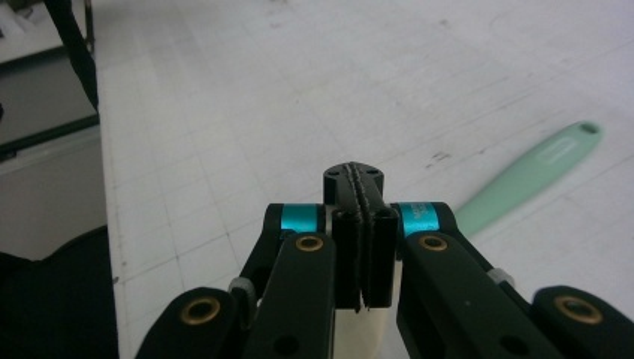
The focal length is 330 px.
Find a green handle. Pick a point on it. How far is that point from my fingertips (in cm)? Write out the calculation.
Where the fingertips would meet: pixel (342, 198), depth ~ 11.2 cm
Green handle: pixel (527, 180), depth ~ 15.1 cm
Forward = object depth - fingertip depth = 15.1 - 11.2 = 3.9 cm
Right of the fingertips ~ 9.0 cm
Down from the fingertips ~ -0.6 cm
Straight-line distance = sqrt(forward**2 + right**2 + down**2) = sqrt(3.9**2 + 9.0**2 + (-0.6)**2) = 9.8 cm
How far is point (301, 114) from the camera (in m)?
0.197
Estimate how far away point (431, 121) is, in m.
0.183
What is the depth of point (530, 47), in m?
0.222
